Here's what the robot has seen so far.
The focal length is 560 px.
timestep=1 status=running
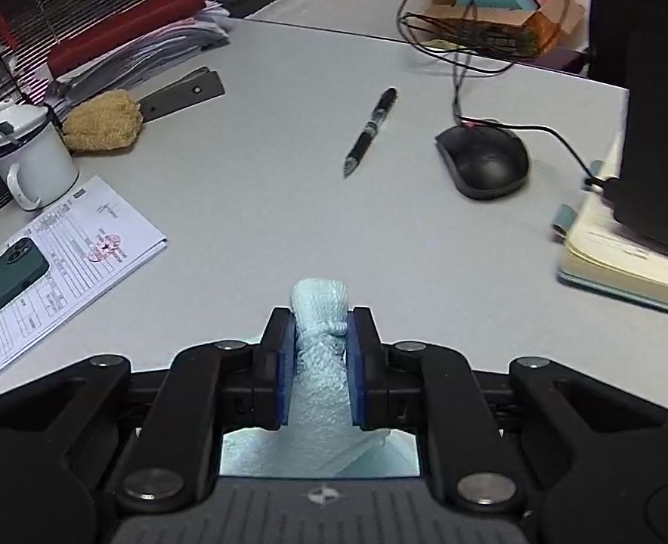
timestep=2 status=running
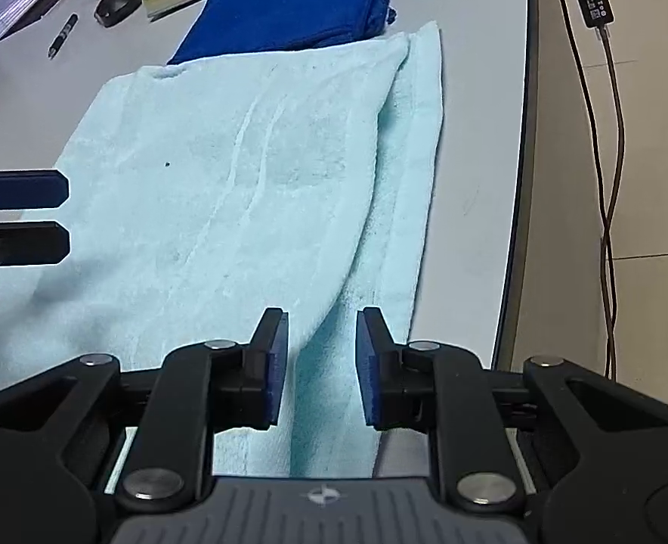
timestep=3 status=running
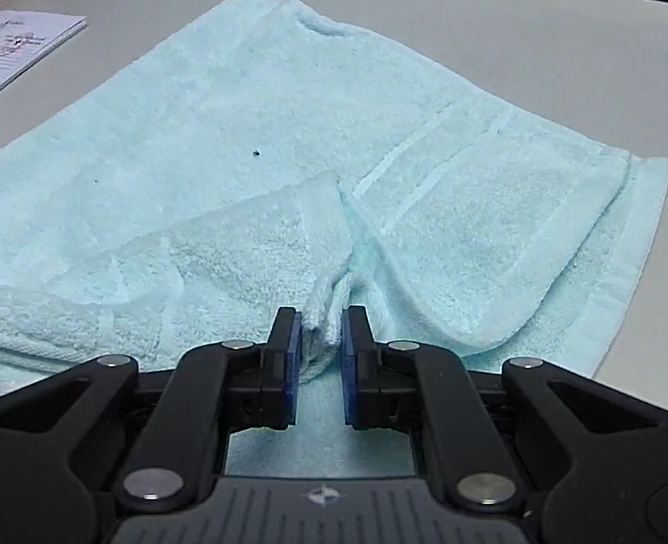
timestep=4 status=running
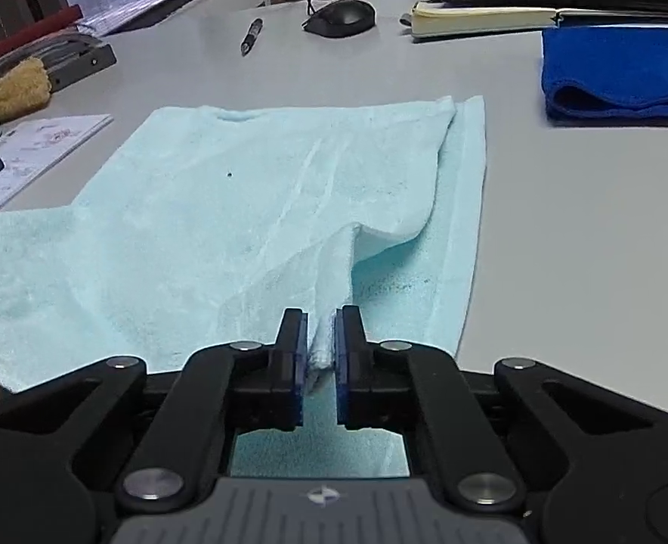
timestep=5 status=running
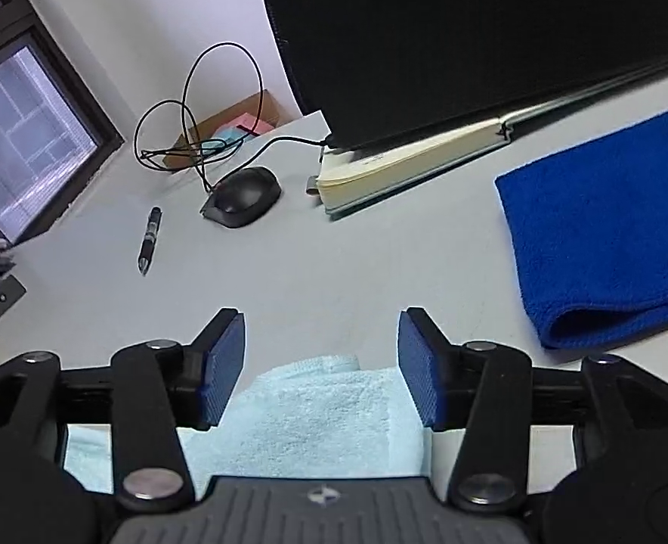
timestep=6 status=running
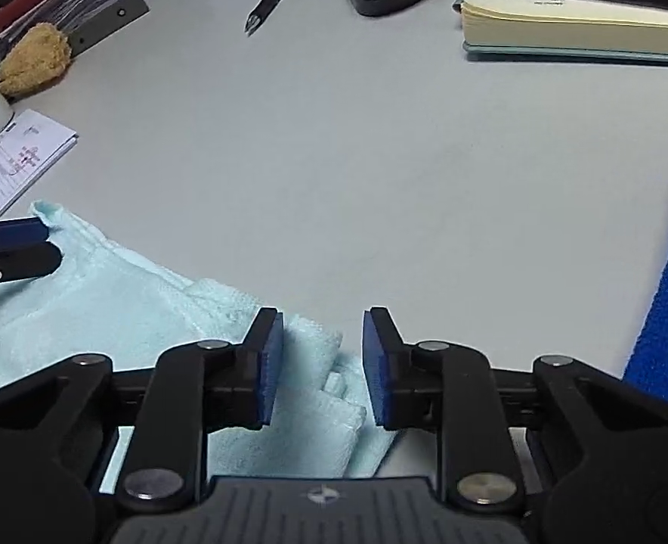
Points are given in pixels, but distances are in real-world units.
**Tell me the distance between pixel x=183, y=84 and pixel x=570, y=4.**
roughly 29.5 cm

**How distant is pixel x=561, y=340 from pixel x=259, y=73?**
roughly 28.4 cm

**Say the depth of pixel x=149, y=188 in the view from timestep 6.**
roughly 32.6 cm

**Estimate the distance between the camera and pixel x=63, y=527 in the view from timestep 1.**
roughly 5.0 cm

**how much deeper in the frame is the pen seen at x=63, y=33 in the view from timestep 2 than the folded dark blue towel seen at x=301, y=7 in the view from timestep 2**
roughly 34.1 cm

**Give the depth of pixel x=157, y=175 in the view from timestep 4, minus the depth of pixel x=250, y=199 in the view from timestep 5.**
-11.1 cm

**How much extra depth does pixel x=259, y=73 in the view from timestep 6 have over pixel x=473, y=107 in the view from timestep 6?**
roughly 11.5 cm

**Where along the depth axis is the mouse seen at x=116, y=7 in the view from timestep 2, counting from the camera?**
roughly 61.9 cm

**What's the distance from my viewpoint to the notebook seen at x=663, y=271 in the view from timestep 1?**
roughly 29.1 cm

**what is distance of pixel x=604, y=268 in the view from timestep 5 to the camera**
roughly 22.5 cm

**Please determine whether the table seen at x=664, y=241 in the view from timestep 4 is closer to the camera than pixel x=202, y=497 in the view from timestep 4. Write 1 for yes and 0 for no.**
0

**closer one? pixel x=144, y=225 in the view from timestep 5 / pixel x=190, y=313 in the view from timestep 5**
pixel x=190, y=313 in the view from timestep 5

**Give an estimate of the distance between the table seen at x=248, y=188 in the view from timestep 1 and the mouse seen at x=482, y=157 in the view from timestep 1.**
roughly 22.0 cm

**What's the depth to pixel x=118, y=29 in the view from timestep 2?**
roughly 60.6 cm

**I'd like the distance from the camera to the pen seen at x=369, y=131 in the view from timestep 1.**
roughly 51.8 cm

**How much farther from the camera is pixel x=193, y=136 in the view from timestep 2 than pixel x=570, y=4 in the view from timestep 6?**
9.4 cm

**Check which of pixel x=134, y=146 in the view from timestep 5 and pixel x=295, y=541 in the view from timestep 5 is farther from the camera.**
pixel x=134, y=146 in the view from timestep 5

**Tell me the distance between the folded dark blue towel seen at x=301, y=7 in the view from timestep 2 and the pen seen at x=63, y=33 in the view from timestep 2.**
roughly 53.2 cm

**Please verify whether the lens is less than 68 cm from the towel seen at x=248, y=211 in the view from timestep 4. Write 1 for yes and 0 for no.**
1

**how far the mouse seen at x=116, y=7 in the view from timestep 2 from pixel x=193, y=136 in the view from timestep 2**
roughly 43.0 cm

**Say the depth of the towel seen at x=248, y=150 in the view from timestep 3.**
roughly 22.9 cm

